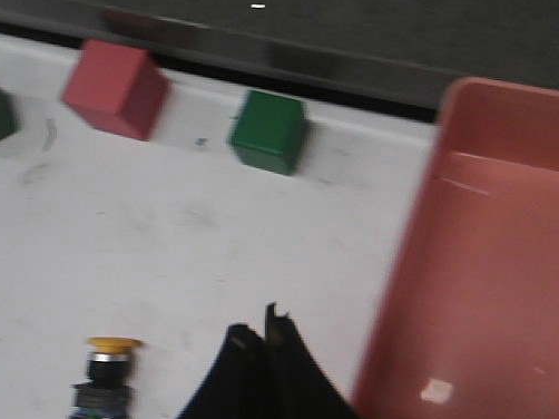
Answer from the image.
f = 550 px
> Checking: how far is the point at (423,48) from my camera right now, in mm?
370 mm
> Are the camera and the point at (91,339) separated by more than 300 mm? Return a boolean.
True
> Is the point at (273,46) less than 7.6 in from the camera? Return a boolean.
False
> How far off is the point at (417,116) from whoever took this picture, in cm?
45.4 cm
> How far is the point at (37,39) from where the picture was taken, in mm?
548 mm
